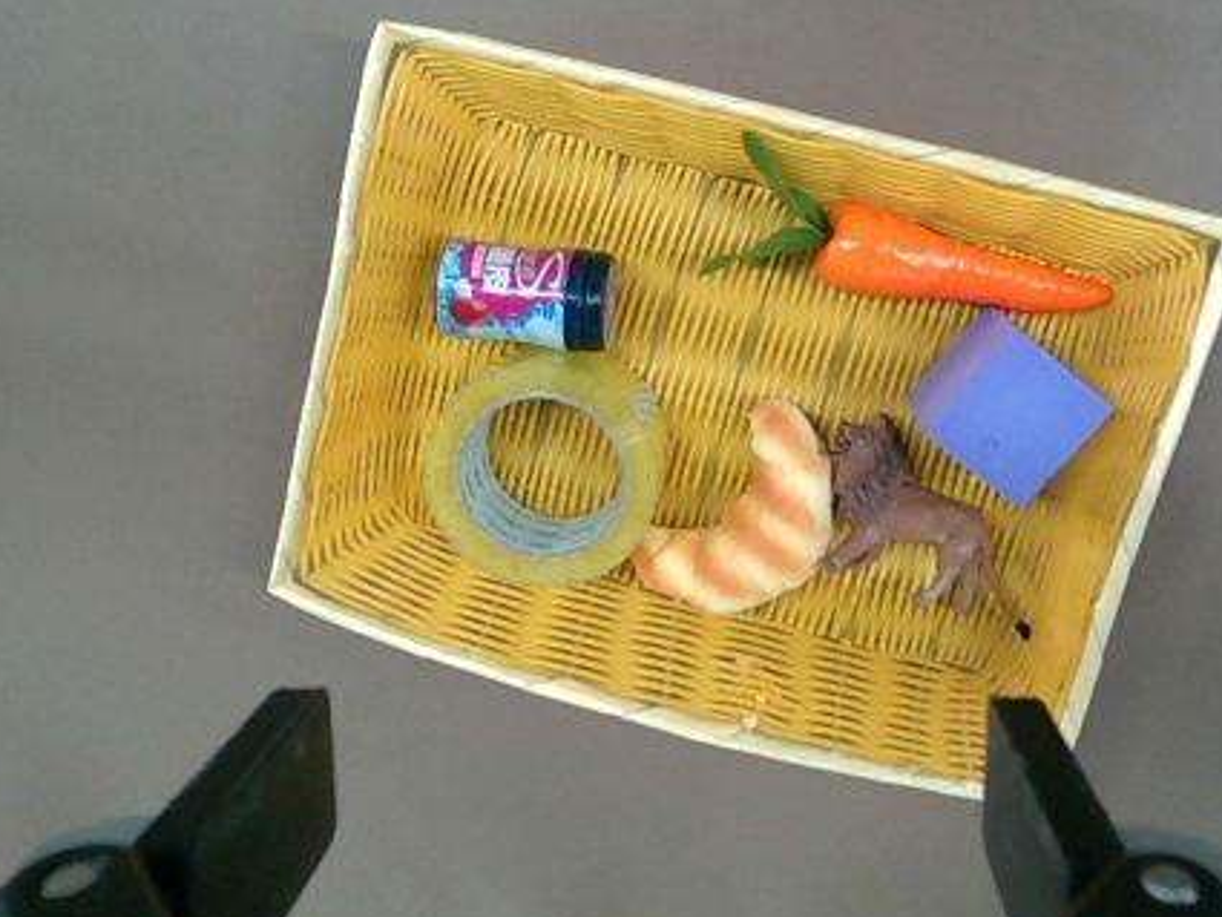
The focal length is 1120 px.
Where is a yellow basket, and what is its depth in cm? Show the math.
Position in the image: (484, 139)
Endpoints: (324, 322), (1143, 523)
Size in pixels = sqrt((1143 - 324)**2 + (523 - 322)**2) = 843 px
Real size ~ 38.0 cm
Depth = focal length * real size / size in pixels = 1120 * 38.0 / 843 = 50.5 cm
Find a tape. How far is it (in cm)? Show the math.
Position in the image: (495, 530)
Endpoints: (426, 468), (662, 468)
Size in pixels = 662 - 426 = 236 px
Real size ~ 11.1 cm
Depth = focal length * real size / size in pixels = 1120 * 11.1 / 236 = 52.7 cm
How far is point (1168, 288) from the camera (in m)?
0.508
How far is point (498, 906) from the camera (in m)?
0.617
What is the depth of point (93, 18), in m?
0.551
